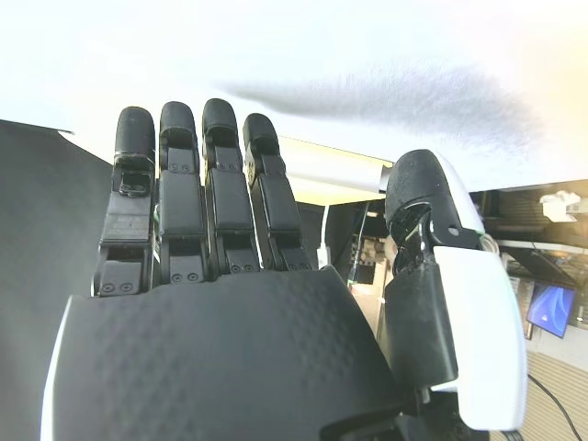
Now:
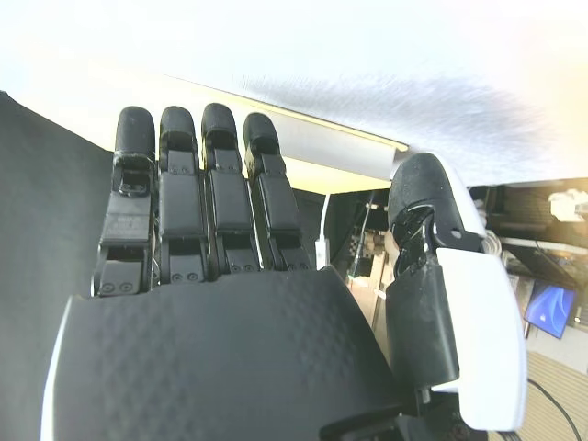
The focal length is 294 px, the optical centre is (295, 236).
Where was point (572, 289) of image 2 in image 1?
[572, 289]
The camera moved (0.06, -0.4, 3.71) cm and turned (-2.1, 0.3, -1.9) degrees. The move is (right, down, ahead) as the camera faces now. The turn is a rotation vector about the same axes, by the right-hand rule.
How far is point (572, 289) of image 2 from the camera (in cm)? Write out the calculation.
In image 1: (572, 289)
Lens distortion: too large to triangulate
Depth by eye ≈ 133.1 cm
